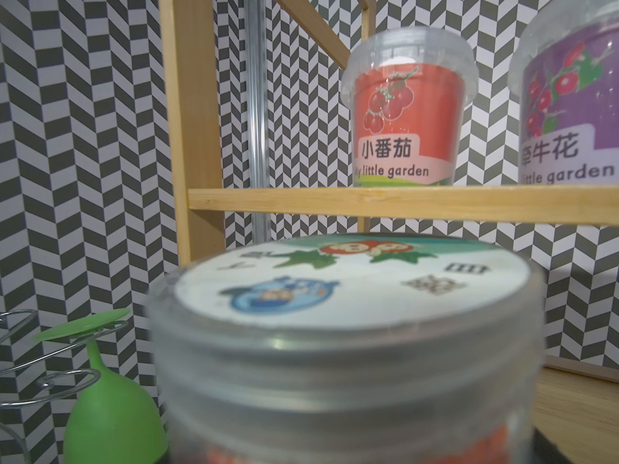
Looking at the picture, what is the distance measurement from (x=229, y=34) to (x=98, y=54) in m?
0.26

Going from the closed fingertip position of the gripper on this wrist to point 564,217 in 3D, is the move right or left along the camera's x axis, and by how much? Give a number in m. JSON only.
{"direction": "right", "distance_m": 0.046}

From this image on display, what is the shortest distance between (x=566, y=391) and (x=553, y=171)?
0.21 meters

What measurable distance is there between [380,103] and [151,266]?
514mm

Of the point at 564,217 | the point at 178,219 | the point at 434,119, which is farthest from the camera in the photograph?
the point at 178,219

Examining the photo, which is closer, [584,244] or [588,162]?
[588,162]

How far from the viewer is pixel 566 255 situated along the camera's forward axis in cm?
31.9

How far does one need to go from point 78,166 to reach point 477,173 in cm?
58.1

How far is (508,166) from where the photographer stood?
347mm

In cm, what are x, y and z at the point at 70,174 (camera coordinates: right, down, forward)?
(-32.3, -7.1, 41.1)

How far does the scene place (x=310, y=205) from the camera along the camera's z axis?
89mm

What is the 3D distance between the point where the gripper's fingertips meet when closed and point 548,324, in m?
0.43

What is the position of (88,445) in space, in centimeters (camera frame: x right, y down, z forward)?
(-21.3, 19.5, 27.9)

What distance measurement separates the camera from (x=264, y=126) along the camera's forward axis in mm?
628

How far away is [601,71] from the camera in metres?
0.07

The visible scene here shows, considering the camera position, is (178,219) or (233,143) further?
(233,143)

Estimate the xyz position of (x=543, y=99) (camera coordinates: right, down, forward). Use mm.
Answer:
(87, -46, 87)

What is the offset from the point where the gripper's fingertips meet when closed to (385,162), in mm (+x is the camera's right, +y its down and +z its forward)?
(20, -83, 19)

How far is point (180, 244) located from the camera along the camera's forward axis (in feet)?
0.42

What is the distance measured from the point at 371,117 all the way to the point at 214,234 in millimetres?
91

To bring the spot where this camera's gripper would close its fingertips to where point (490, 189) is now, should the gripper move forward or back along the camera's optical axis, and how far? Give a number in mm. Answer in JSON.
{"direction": "back", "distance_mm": 30}

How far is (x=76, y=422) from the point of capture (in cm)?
28.2

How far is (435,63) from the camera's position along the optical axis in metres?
0.10

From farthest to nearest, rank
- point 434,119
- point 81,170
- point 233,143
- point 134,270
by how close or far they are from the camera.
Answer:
point 233,143
point 134,270
point 81,170
point 434,119

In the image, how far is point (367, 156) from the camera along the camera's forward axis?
116 millimetres

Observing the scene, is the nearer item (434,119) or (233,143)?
(434,119)

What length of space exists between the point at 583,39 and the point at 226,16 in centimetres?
66.7
